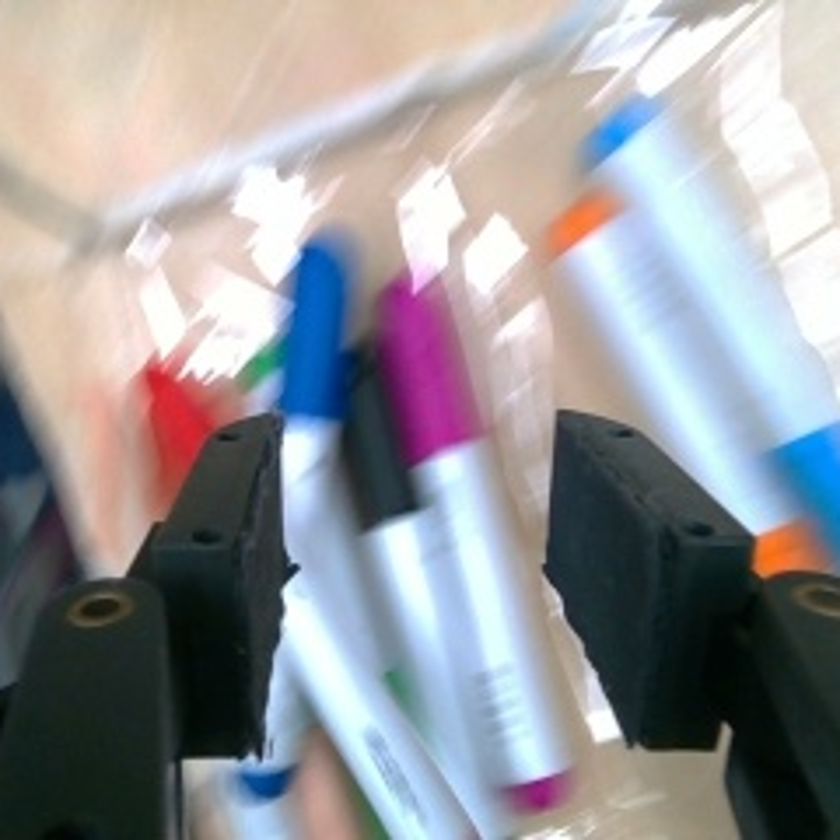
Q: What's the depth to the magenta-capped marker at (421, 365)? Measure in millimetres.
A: Roughly 189 mm
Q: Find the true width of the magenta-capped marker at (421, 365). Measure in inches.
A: Roughly 0.8 in
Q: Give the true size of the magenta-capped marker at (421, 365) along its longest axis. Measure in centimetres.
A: Roughly 4.5 cm
